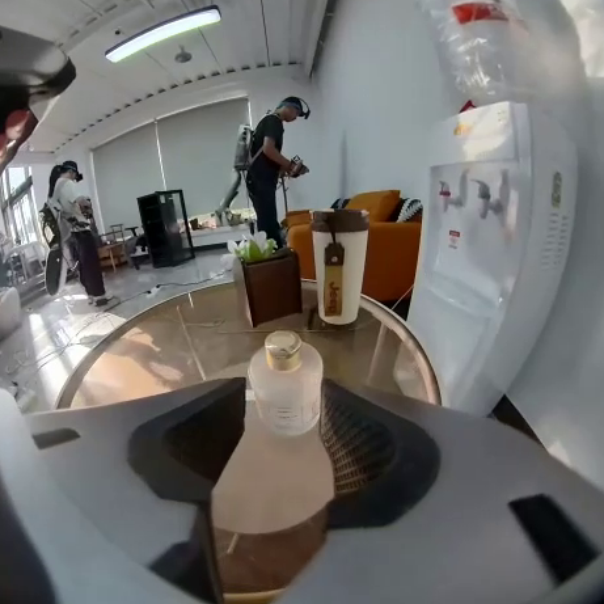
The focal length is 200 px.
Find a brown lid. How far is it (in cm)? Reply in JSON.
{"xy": [342, 220], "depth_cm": 23.8}
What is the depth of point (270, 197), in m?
1.745
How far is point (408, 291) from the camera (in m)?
0.935
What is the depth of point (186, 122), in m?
2.601
